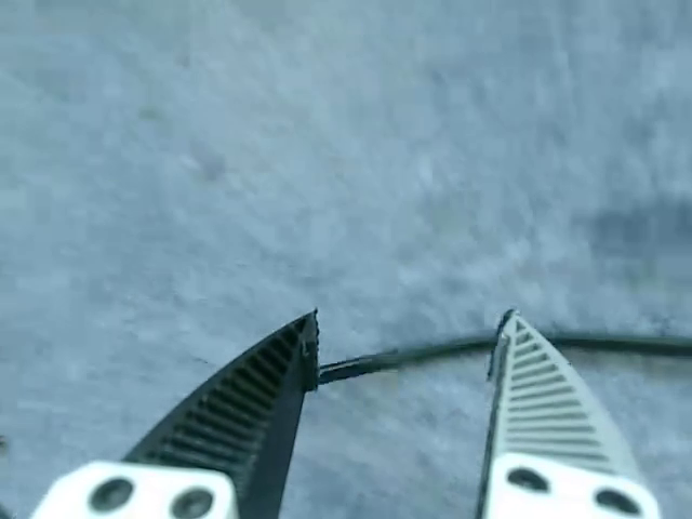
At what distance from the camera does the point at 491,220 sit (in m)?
0.12

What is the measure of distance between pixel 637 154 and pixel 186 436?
113 mm

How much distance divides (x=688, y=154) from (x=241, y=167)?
0.11m

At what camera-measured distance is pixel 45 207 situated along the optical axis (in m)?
0.15

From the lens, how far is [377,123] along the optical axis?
12.5 centimetres

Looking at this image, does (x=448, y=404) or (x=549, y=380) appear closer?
(x=549, y=380)

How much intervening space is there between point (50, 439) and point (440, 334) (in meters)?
0.13

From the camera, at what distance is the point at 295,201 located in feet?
0.43

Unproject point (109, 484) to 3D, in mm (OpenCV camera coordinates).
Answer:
(-35, 33, 73)

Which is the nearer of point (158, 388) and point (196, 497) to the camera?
point (196, 497)

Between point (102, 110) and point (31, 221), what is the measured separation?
0.140 feet

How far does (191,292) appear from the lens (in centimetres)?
14.4

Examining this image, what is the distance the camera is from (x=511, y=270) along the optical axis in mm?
122

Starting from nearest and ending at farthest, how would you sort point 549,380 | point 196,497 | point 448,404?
point 196,497 → point 549,380 → point 448,404

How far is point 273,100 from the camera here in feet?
0.43

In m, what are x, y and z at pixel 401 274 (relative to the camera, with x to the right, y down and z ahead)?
(0.015, 0.003, 0.128)

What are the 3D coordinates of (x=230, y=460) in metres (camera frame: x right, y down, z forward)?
(-0.019, 0.033, 0.082)

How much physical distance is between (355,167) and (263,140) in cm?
2.7

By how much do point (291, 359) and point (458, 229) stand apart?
0.05m

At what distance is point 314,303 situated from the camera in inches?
5.31

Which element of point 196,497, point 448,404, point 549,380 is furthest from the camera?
point 448,404

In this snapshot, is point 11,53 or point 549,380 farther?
point 11,53

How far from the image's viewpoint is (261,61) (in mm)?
131
